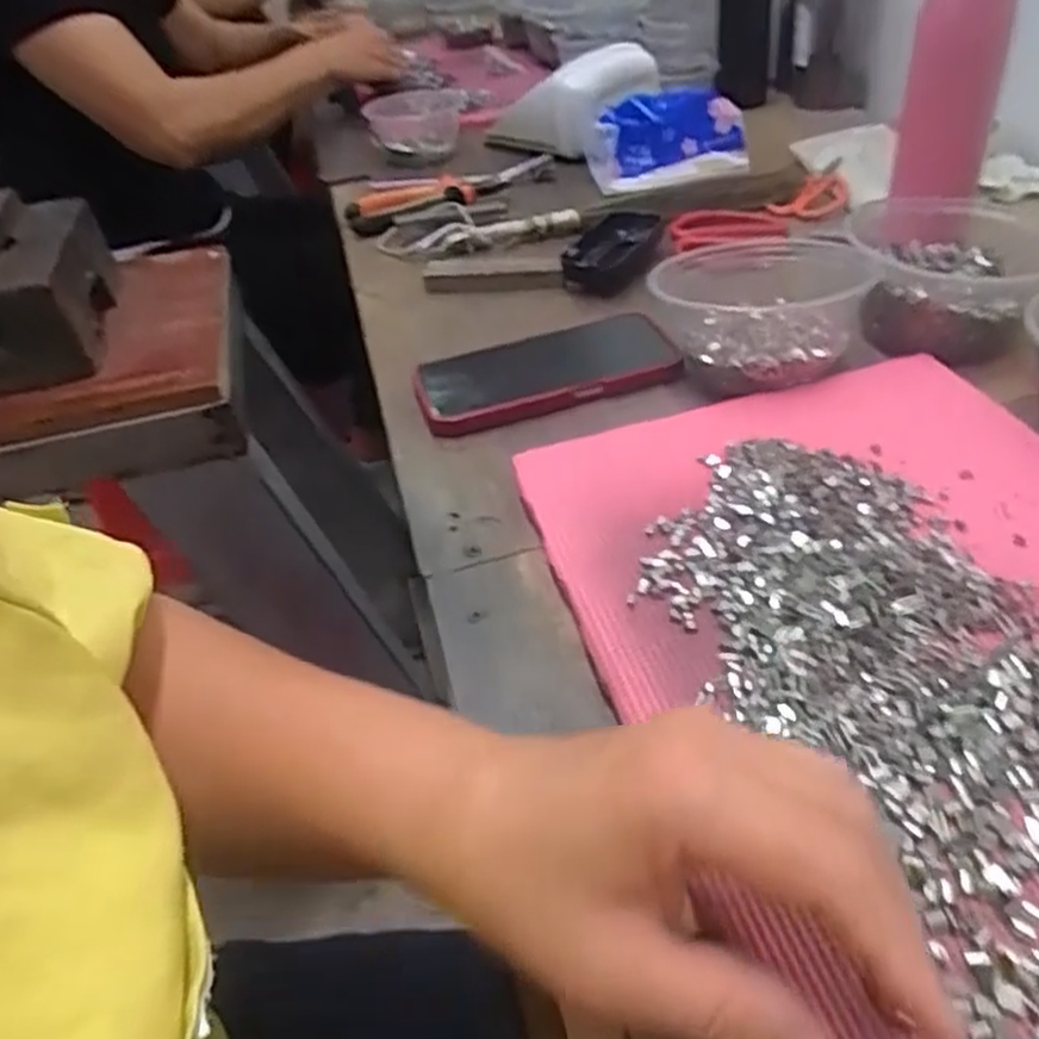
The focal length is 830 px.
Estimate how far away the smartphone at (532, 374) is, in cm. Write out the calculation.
Edges: (419, 407), (673, 344)
True size across the view: about 17.1 cm
Apparent size = sqrt((673 - 419)^2 + (407 - 344)^2) = 262 px
Distance = focal length * true size / apparent size = 830 * 17.1 / 262 = 54.2 cm
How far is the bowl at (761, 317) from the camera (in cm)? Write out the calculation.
Edges: (651, 305), (878, 270)
True size across the view: about 14.6 cm
Apparent size = sqrt((878 - 651)^2 + (305 - 270)^2) = 230 px
Distance = focal length * true size / apparent size = 830 * 14.6 / 230 = 52.7 cm
